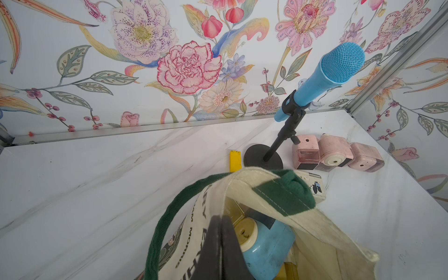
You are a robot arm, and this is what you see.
**Question:** How broad is the blue microphone? Use centimetres.
**Answer:** 4.2 cm

